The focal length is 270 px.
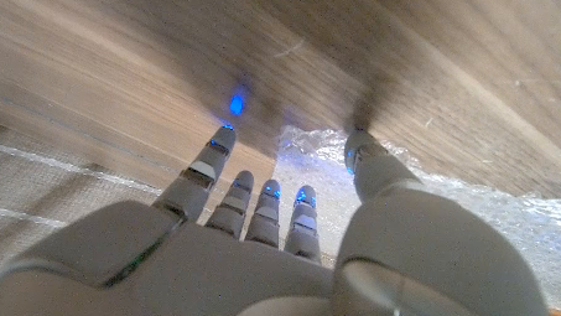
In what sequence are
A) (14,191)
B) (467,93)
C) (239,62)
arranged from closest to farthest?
1. (467,93)
2. (239,62)
3. (14,191)

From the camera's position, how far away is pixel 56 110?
1.019 feet

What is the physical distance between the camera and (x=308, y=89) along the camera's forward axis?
12.9cm

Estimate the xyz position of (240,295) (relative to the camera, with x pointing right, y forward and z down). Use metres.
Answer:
(-0.009, 0.058, 0.028)

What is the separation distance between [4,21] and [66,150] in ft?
1.543

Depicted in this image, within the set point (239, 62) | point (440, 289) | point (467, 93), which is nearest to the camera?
point (440, 289)

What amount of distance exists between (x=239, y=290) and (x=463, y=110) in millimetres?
104

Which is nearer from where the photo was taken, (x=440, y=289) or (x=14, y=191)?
(x=440, y=289)

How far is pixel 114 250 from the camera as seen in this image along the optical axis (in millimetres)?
61

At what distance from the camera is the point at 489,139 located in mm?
117

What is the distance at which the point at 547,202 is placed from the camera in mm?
145

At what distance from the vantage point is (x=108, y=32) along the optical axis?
145 millimetres

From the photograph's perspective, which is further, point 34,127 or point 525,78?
point 34,127

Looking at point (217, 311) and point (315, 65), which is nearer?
point (217, 311)

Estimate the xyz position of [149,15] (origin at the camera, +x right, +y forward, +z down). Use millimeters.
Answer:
(-56, 122, -56)

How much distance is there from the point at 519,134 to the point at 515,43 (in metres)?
0.046

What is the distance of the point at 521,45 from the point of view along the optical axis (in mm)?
79

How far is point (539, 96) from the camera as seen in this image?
91 mm

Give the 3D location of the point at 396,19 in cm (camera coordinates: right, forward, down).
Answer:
(3.5, 8.5, -3.9)

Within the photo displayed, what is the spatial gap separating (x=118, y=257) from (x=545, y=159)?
160mm

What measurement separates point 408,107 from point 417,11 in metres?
0.043

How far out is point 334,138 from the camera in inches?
6.24

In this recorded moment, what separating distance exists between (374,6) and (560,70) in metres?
0.057
